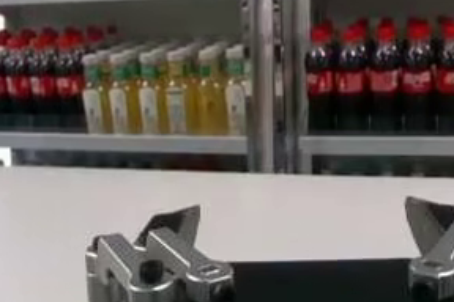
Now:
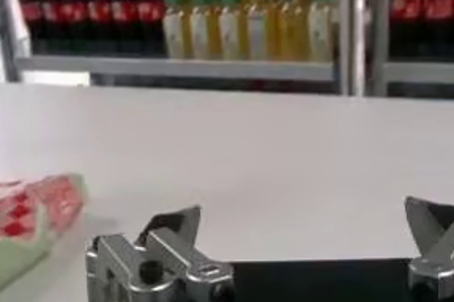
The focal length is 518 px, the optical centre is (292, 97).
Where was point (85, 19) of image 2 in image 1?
[3, 93]
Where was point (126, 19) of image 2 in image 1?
[45, 93]
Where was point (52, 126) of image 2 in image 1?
out of view
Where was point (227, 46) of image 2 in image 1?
[147, 120]
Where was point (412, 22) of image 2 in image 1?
[325, 97]
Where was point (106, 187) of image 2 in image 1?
out of view
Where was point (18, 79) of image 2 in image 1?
out of view
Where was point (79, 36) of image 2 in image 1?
out of view
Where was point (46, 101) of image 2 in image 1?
out of view
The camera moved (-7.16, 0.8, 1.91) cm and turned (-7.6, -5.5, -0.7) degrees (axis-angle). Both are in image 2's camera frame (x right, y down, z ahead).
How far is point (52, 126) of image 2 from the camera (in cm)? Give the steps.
Match in image 1: out of view, so can't triangulate
Estimated depth ≈ 62.8 cm
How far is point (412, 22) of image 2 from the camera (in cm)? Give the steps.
Match in image 1: (325, 97)
Lens distortion: small
Without the rotation = (325, 97) rotated by (7.6, 5.5, 0.7) degrees = (376, 28)
Shift in x = 376 − 412 = -36 px
Pixels from centre = 376 − 292 = 84 px
Depth = (focal length × move right − pixels from centre × move ahead) / shift = (518 × (-7.16) − 84 × 1.91) / (-36) = (-3708.88 − 160.44) / (-36) = -3869.32 / (-36) = 107.5 cm
